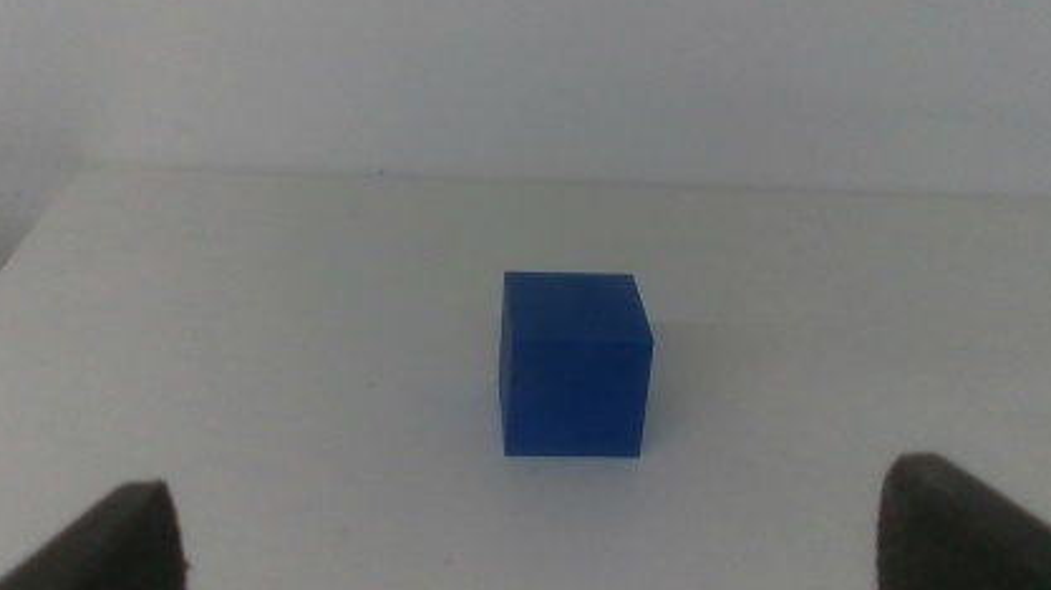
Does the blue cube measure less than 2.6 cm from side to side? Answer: no
